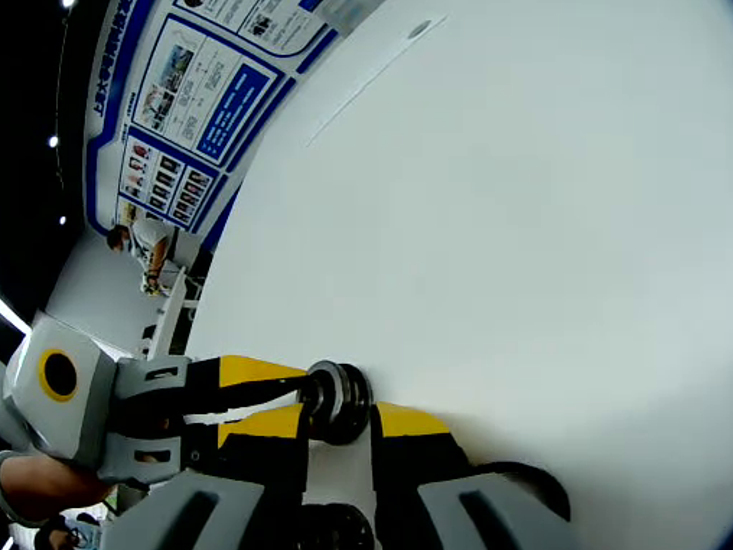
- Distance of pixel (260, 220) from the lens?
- Close to 46.7 centimeters.
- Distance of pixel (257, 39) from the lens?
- Close to 151.9 centimeters.
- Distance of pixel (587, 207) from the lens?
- Close to 9.3 centimeters.
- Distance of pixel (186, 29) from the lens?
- Close to 132.3 centimeters.
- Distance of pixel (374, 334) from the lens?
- Close to 16.0 centimeters.
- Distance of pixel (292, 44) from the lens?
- Close to 159.1 centimeters.
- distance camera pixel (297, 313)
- About 23.5 centimeters.
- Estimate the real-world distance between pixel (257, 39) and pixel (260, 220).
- About 191.2 centimeters, straight-line.
